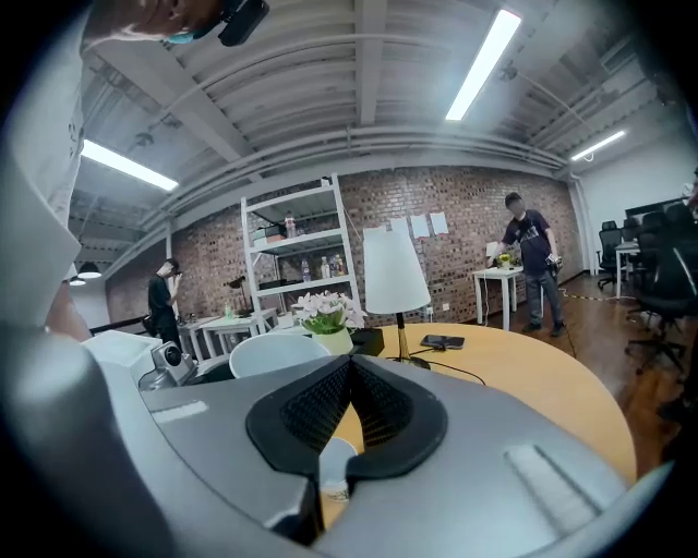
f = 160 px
What is the depth value of the dark phone at (443,340)? Round it.
About 51 centimeters.
Which of these is closer to the viewer: the surface at (466,193) or the surface at (464,367)?
The surface at (464,367).
What's the distance to the surface at (205,239) from the camera position? Round it.
About 205 centimeters.
